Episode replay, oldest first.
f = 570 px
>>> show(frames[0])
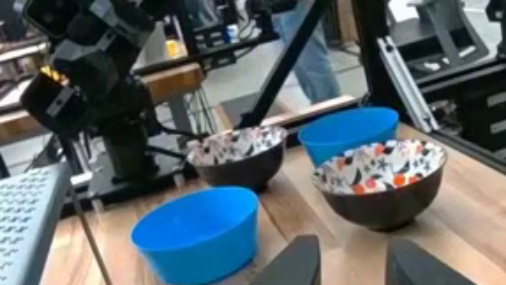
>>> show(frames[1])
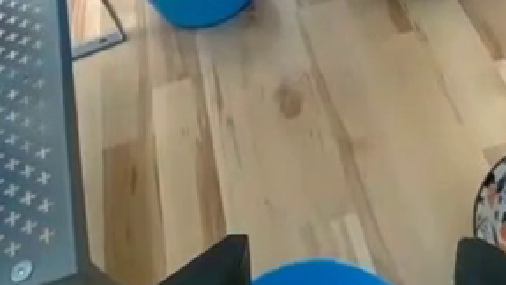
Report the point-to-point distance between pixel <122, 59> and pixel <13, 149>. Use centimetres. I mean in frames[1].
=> ~24.7 centimetres
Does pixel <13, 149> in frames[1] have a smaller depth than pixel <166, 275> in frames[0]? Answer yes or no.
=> yes
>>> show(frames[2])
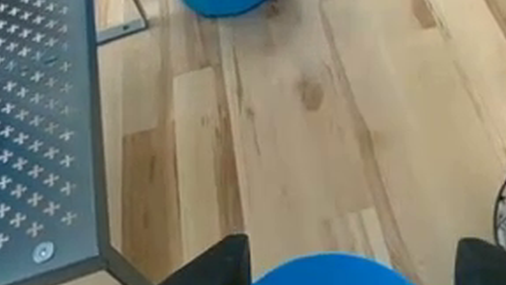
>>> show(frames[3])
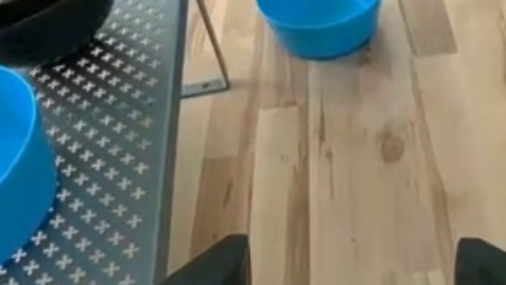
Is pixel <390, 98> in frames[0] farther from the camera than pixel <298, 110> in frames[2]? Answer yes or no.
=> yes
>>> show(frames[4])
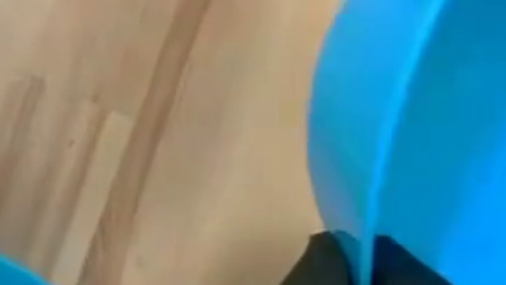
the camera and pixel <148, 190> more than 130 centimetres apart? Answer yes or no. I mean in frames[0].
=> no
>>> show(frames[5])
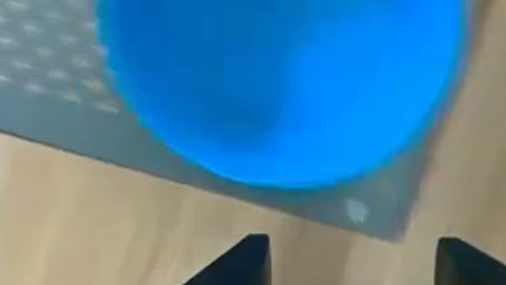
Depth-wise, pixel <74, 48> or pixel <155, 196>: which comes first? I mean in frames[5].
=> pixel <74, 48>
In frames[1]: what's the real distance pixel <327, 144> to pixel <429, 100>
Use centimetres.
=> ~8.3 centimetres
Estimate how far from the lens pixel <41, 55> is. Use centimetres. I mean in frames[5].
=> ~25.5 centimetres
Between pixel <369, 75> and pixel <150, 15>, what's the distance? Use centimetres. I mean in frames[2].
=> ~22.5 centimetres
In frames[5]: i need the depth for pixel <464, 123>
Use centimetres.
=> ~38.6 centimetres
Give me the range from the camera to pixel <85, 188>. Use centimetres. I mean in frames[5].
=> ~39.2 centimetres
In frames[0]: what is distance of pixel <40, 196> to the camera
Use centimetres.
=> ~37.0 centimetres
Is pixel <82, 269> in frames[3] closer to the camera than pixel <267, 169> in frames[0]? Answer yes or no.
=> yes
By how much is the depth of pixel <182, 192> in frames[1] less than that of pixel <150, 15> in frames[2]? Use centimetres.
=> 12.8 centimetres
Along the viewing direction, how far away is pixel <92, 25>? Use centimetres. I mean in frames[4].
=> ~19.6 centimetres
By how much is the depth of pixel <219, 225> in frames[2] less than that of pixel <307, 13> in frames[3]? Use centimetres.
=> 18.7 centimetres
